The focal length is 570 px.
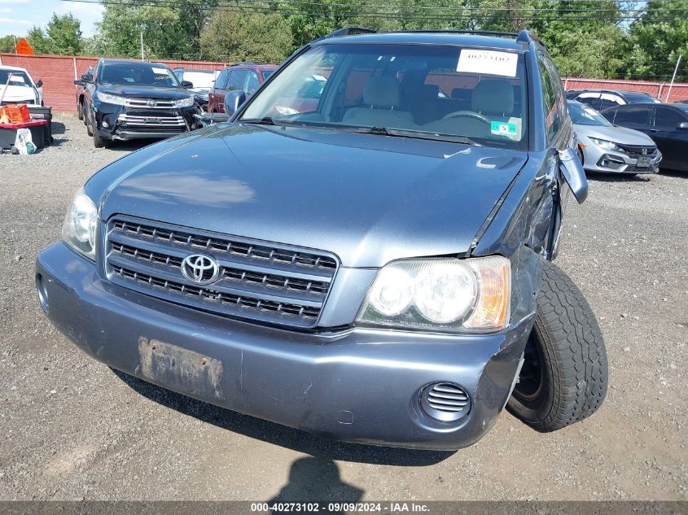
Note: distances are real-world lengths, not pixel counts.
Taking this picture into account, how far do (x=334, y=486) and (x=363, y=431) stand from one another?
590 mm

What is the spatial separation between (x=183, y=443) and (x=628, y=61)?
52193 mm

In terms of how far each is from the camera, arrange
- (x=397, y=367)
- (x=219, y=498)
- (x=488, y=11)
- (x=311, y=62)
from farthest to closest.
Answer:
(x=488, y=11)
(x=311, y=62)
(x=219, y=498)
(x=397, y=367)

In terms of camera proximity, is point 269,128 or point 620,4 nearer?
point 269,128

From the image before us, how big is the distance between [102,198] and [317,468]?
56.3 inches

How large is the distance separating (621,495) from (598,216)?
5872 mm

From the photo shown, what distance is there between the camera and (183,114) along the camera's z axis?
11.1 metres

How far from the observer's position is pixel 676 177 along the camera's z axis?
1188cm

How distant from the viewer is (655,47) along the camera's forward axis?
44656 mm

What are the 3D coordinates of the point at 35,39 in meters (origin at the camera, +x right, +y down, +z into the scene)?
(-34.10, -24.11, 63.06)

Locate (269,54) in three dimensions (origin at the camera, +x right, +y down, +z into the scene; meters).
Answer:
(-5.94, -16.06, 45.22)

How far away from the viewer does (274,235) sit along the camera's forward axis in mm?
1917

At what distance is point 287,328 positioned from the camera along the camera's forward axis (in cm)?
192

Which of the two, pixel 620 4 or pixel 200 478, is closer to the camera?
pixel 200 478

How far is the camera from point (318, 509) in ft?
7.18

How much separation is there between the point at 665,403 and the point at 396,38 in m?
2.60

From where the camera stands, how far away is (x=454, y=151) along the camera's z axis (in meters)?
2.60

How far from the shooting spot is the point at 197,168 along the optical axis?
2385mm

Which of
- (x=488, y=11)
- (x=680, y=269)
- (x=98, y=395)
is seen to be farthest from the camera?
(x=488, y=11)

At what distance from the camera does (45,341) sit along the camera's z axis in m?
3.30

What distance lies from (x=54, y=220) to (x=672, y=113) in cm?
1181

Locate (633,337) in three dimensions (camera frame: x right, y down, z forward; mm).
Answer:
(1952, 539, 3854)
